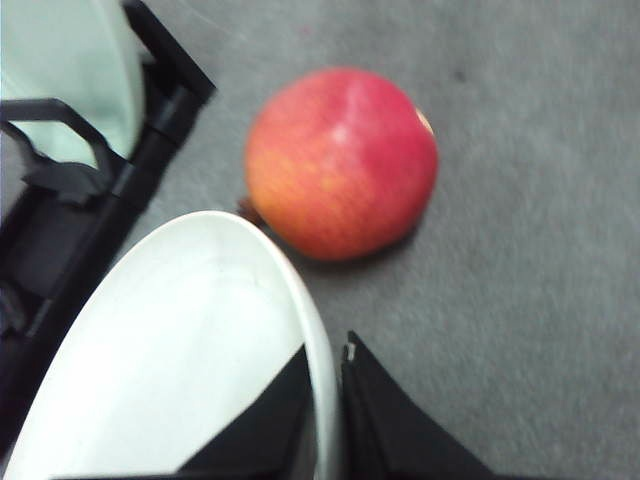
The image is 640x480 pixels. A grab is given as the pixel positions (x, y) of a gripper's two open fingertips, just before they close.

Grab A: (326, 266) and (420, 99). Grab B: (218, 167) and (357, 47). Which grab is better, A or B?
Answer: A

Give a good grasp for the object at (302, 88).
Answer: [[257, 237], [438, 110]]

